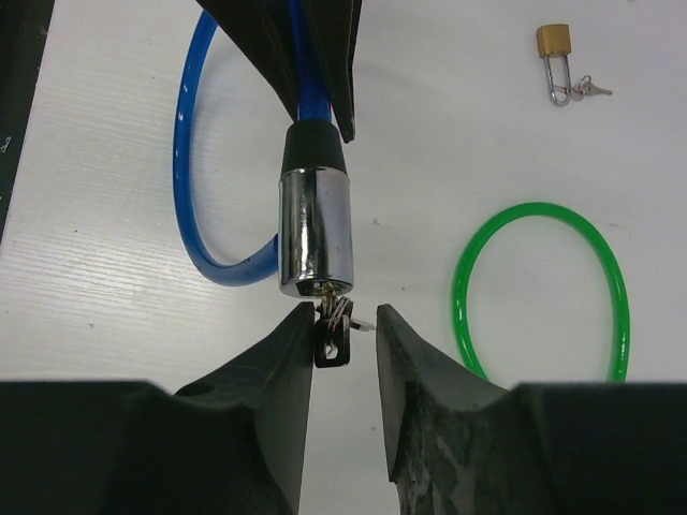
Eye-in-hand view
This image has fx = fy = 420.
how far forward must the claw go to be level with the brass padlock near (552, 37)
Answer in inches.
12.8 inches

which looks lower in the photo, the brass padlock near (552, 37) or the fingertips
the fingertips

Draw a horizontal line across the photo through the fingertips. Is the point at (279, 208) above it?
yes

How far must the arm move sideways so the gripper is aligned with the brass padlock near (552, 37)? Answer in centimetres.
right: 18.8 centimetres

